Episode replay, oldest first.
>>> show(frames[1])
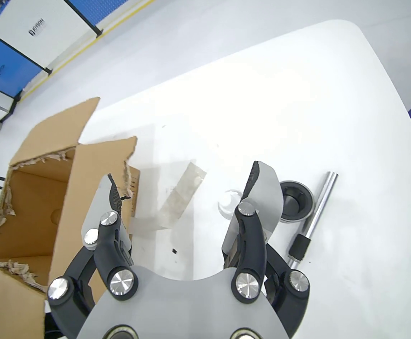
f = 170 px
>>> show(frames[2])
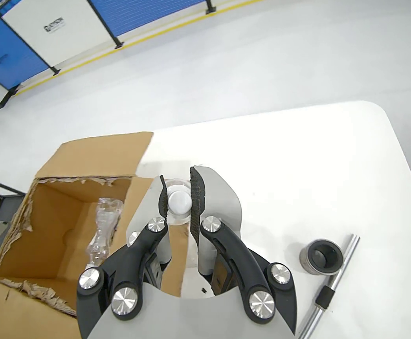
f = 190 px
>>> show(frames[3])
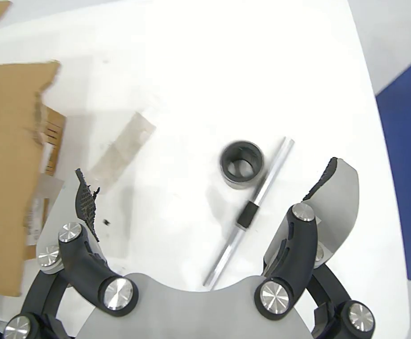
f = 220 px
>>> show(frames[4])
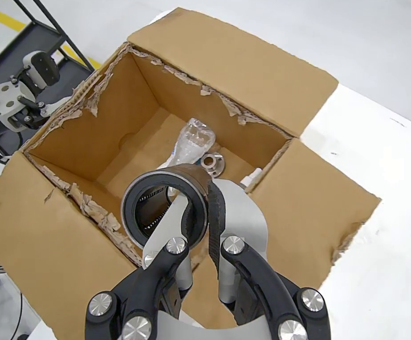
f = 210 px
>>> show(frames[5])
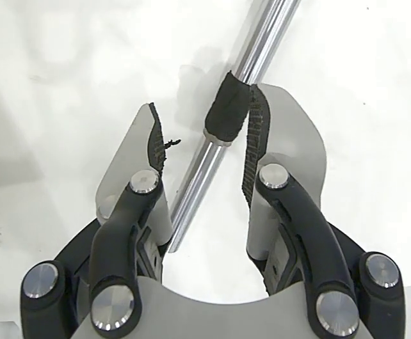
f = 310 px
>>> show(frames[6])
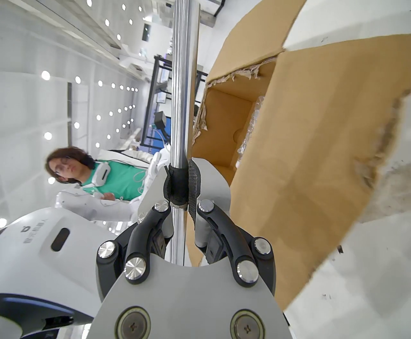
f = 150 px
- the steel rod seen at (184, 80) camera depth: 10 cm.
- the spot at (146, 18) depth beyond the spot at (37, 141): 88 cm.
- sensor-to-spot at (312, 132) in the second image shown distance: 45 cm.
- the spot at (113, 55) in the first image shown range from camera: 195 cm.
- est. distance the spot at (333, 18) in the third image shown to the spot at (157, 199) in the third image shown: 41 cm.
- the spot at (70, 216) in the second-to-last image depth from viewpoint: 22 cm.
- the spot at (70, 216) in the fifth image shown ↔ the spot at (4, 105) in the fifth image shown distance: 8 cm.
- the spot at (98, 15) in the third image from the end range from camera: 171 cm.
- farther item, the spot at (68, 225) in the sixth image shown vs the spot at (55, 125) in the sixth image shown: The spot at (55, 125) in the sixth image shown.
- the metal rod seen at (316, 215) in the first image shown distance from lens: 25 cm.
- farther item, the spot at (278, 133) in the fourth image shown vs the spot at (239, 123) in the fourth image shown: The spot at (239, 123) in the fourth image shown.
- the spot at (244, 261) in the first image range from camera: 7 cm.
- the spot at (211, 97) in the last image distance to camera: 42 cm.
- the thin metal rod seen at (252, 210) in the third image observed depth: 28 cm.
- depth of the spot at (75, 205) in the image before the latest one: 21 cm.
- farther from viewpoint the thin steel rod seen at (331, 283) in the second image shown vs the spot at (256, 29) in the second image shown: The spot at (256, 29) in the second image shown.
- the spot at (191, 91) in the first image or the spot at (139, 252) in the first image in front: The spot at (139, 252) in the first image.
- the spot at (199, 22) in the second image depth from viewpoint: 223 cm.
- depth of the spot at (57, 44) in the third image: 40 cm.
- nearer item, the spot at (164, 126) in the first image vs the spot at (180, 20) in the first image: The spot at (164, 126) in the first image.
